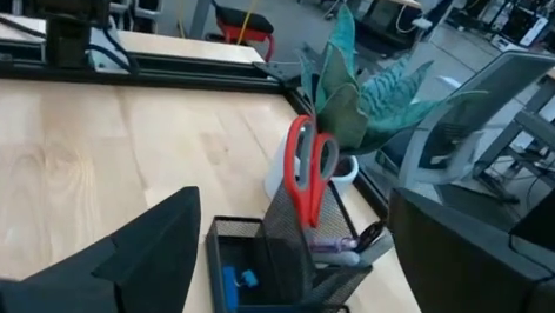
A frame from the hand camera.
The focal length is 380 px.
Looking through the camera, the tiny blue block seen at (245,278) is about fourteen inches away.
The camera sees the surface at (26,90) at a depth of eighteen inches.
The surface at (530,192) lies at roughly one hundred seven inches from the camera.
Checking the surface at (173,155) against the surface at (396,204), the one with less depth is the surface at (396,204).
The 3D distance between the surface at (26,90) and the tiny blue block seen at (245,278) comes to fourteen inches.
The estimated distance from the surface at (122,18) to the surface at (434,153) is sixty-eight inches.
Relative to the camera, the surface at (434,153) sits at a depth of sixty-four inches.
